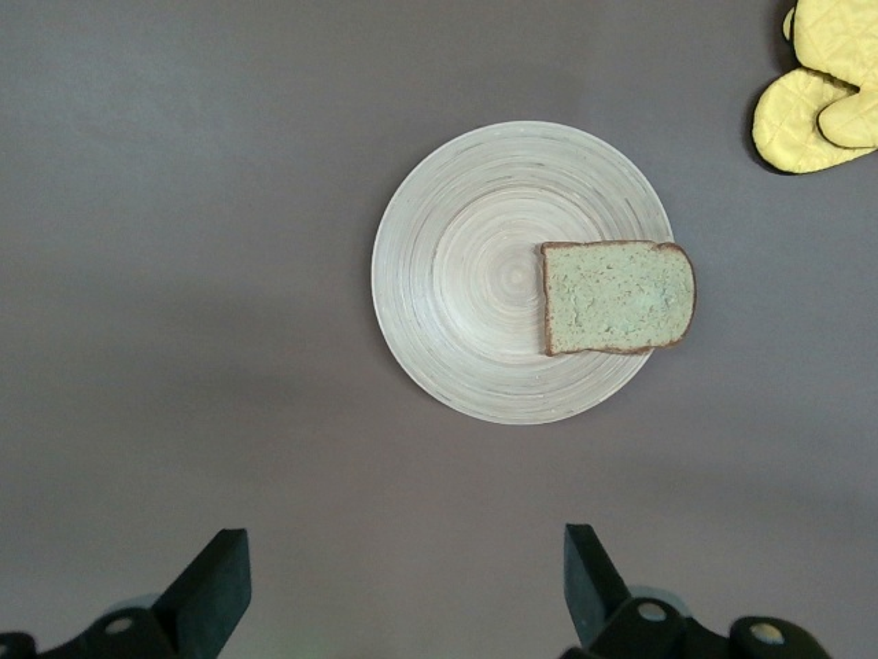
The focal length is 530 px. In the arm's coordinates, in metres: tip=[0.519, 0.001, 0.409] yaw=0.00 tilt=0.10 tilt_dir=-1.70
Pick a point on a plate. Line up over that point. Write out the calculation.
Plate: pixel (458, 275)
Where the gripper would land: (438, 324)
Error right in the picture ~ 0.022 m
Error up in the picture ~ 0.051 m
Picture right, in the arm's axes = (cos(yaw), sin(yaw)) = (cos(0.00), sin(0.00)) = (1.000, 0.000)
Picture up, in the arm's axes = (-sin(yaw), cos(yaw)) = (0.000, 1.000)
Move = error right * picture right + error up * picture up = 0.022 * (1.000, 0.000) + 0.051 * (0.000, 1.000) = (0.022, 0.051) m
New position = tip + move = (0.519, 0.001) + (0.022, 0.051) = (0.541, 0.052) m
Length of the move = sqrt(0.022**2 + 0.051**2) = 0.056 m
Lined up before the move (within 0.02 m)? 0.056 >= 0.02, so no
